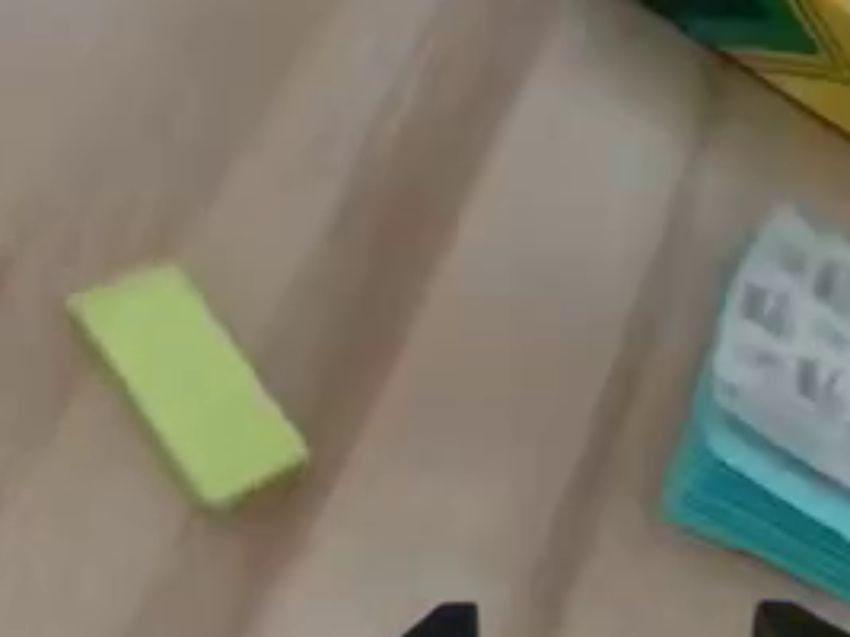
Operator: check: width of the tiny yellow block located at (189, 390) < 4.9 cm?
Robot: yes
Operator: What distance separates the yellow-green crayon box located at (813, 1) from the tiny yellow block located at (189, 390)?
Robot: 17.4 cm
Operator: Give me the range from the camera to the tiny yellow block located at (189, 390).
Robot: 17.7 cm
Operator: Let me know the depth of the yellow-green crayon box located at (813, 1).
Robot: 24.6 cm
